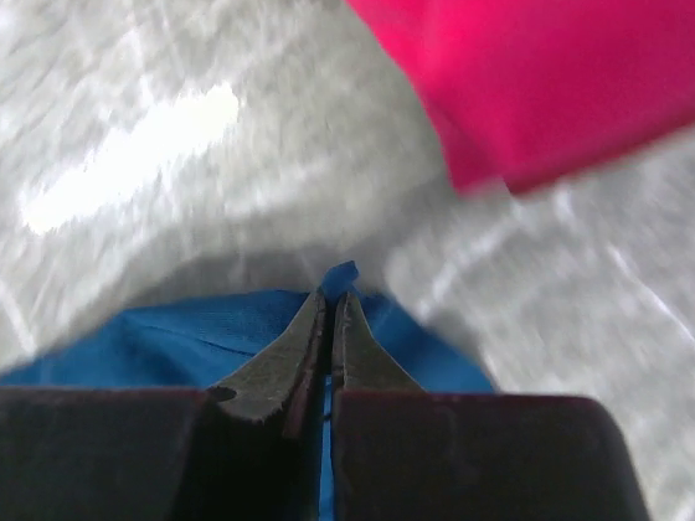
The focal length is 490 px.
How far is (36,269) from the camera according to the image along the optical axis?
0.613 feet

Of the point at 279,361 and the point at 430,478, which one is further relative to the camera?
the point at 279,361

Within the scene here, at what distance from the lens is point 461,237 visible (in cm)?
17.7

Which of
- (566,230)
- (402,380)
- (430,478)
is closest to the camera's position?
(430,478)

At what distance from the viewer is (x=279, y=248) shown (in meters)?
0.181

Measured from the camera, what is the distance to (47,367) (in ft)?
0.669

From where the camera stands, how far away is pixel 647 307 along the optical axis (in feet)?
0.613

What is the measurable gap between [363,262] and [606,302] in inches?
3.74

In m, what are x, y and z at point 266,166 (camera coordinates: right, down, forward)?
(-0.028, -0.033, 0.169)

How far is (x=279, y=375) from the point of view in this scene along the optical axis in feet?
0.279

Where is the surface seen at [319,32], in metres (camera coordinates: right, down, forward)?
(-0.009, -0.072, 0.151)

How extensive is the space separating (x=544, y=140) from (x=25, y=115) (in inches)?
6.51

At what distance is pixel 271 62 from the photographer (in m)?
0.155

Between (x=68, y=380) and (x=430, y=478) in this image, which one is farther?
(x=68, y=380)

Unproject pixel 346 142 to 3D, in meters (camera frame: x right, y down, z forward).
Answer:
(0.000, -0.040, 0.164)

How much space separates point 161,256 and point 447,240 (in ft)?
0.349

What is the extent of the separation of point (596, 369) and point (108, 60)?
214 mm

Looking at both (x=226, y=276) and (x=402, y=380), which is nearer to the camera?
(x=402, y=380)

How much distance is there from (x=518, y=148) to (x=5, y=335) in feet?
0.684

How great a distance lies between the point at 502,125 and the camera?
95 millimetres

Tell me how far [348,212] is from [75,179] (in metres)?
0.098

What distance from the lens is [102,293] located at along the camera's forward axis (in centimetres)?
19.0

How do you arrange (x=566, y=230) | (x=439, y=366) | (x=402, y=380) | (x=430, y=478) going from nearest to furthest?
(x=430, y=478), (x=402, y=380), (x=566, y=230), (x=439, y=366)
